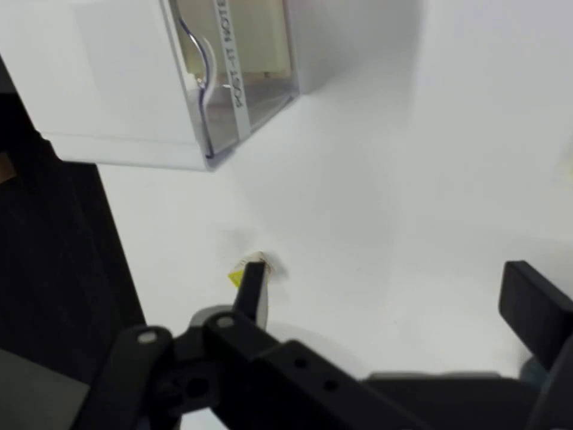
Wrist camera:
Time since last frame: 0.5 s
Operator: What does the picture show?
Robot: A black robot gripper is over a white surface, near a small yellow and white object and a white container with a clear section.
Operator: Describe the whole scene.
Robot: A white surface fills most of the view, with a dark area along the left side. A white container with a clear, labelled section sits at the top left, and a small yellow and white item lies below it. Black gripper parts cover the bottom of the view.
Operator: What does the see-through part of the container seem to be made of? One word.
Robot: Plastic
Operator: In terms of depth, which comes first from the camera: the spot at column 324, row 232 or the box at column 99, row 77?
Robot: The box at column 99, row 77, by the look of it.
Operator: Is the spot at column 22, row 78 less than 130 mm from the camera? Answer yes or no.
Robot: no
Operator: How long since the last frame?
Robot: It has been 0.5 s since the last frame.
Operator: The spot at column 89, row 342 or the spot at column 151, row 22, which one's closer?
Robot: Going with the spot at column 151, row 22.
